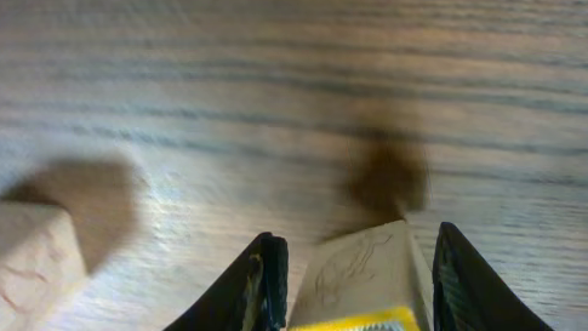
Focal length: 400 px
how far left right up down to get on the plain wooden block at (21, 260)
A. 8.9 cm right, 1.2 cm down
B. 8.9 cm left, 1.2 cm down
B
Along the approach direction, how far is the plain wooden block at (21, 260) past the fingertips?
0.8 cm
